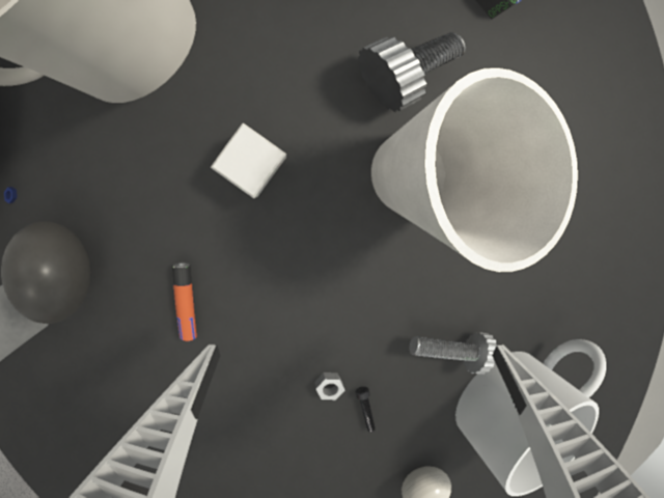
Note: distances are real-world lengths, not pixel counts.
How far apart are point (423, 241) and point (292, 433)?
161 mm

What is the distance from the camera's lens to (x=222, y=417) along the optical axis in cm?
19.2

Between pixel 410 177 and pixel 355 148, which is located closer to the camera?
pixel 410 177

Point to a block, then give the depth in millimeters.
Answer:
[249, 161], 140 millimeters

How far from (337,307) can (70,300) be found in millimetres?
152

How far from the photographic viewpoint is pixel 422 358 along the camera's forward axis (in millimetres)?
205

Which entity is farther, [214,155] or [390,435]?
[390,435]

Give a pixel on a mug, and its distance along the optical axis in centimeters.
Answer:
(502, 425), 16.9 centimeters

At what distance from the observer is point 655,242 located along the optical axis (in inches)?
9.41

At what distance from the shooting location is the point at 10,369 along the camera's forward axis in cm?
15.8

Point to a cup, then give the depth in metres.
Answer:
(483, 170), 0.145 metres

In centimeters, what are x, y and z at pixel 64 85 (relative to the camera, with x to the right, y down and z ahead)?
(-16.8, -10.2, 13.3)

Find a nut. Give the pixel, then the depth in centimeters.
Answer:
[330,391], 19.5 centimeters

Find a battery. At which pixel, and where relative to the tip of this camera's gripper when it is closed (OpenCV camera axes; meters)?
(184,301), offset (-0.092, -0.011, 0.050)

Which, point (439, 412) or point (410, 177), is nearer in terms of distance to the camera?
point (410, 177)

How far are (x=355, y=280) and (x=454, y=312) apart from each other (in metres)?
0.075

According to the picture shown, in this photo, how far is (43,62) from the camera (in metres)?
0.070

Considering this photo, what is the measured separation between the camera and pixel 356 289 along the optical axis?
0.187m

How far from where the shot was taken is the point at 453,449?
0.768ft

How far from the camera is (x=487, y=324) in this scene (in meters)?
0.209

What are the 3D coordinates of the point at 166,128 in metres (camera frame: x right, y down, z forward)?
(-0.091, -0.067, 0.152)

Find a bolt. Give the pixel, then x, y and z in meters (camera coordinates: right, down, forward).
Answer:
(460, 351), at (0.082, 0.065, 0.187)

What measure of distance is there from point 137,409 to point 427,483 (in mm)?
229
